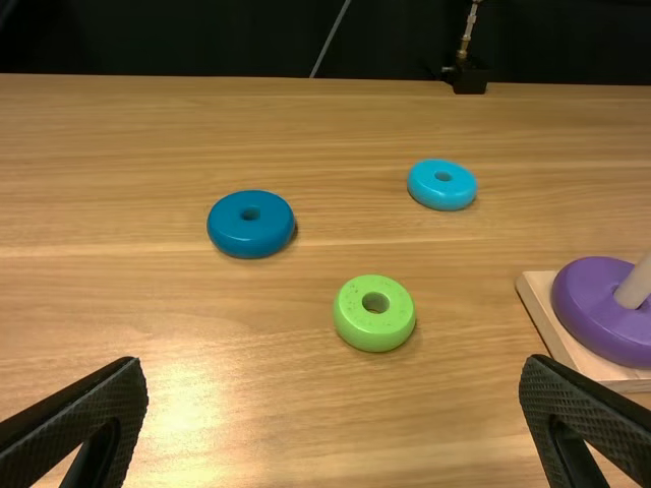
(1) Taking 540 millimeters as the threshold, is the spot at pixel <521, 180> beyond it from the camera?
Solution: no
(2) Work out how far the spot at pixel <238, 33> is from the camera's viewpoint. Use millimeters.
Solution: 587 millimeters
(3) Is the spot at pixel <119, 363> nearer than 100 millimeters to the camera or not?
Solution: yes
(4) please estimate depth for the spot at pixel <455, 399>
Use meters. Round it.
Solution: 0.22 meters
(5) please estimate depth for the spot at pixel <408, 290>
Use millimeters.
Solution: 284 millimeters
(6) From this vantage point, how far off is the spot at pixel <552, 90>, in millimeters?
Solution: 598 millimeters
